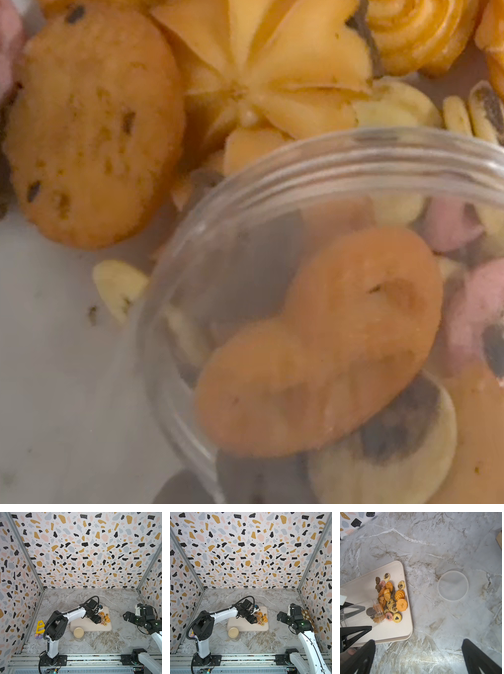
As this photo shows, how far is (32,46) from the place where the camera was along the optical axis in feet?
0.431

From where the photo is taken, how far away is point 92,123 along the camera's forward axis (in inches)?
4.93

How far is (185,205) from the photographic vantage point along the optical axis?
128 millimetres

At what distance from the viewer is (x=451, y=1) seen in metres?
0.137

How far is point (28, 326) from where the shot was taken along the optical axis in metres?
0.144

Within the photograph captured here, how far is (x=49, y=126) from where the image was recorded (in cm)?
12.7

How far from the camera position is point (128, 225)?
0.127 m

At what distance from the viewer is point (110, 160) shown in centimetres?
12.5
